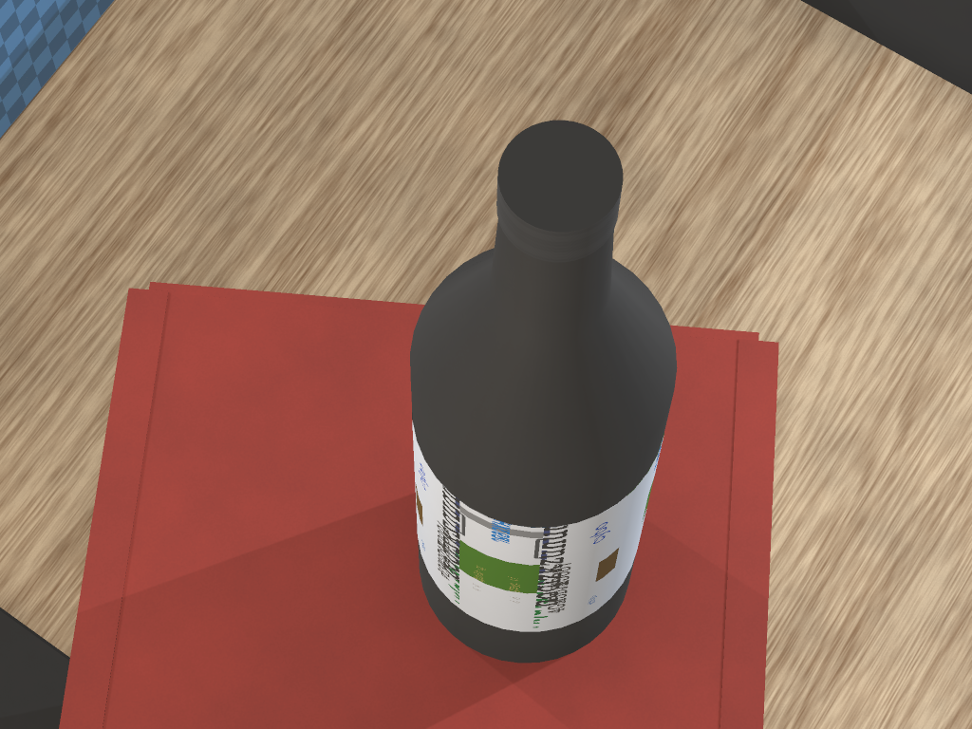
<question>How far does the camera sit from the bottle at (538, 409)? Measure in centimetres. Digits only.</question>
<answer>62.9</answer>
<question>Measure the bottle at (538, 409) to the spot at (837, 43), straight line. Measure in centimetres. Digits only.</question>
<answer>98.2</answer>
<question>The spot at (0, 624) from the spot at (681, 716), distance? Measure in centimetres. Digits only.</question>
<answer>67.3</answer>
<question>camera to the spot at (366, 331) distance pls
Measure in centimetres. Digits only.</question>
<answer>86.9</answer>
<question>If I'm looking through this camera, how far away is the spot at (837, 43)? Measure in centimetres. Digits only.</question>
<answer>155.8</answer>
<question>Given the spot at (0, 624) and the spot at (470, 346), return the one closer to the camera.</question>
<answer>spot at (470, 346)</answer>
<question>Can you estimate how far the spot at (457, 588) is from the spot at (345, 356)? Measure in centimetres. Digits only.</question>
<answer>13.1</answer>
